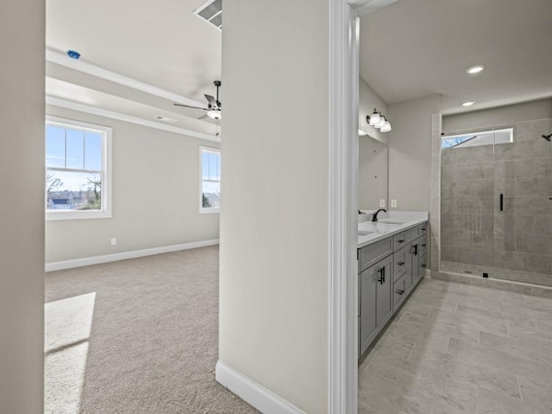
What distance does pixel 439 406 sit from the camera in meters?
1.56

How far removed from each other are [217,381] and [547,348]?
248cm

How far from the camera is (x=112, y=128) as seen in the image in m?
4.86

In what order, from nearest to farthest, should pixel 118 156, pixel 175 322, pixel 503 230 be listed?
pixel 175 322 < pixel 503 230 < pixel 118 156

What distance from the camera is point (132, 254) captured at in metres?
5.20

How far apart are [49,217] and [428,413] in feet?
16.8

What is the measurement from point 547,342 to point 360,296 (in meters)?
1.73

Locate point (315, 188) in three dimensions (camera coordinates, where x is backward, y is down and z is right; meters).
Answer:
(-1.30, -0.09, 0.19)

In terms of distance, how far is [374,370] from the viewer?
189cm

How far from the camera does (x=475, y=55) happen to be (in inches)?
113

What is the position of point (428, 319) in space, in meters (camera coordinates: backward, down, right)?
(-2.63, 1.06, 1.44)

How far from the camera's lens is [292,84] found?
4.51 ft

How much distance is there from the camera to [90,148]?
15.4ft

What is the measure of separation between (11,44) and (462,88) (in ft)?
14.7

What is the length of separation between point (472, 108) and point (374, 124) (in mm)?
2109

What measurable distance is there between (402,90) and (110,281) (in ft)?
15.5

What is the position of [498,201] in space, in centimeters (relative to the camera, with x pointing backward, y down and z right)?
(-417, -9, 332)

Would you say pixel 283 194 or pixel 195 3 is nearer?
pixel 283 194

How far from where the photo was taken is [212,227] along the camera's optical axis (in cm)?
671

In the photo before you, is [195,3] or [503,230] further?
[503,230]

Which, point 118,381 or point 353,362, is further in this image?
point 118,381

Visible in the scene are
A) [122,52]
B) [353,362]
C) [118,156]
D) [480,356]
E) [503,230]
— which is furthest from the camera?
[118,156]

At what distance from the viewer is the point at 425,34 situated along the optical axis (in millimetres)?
2515
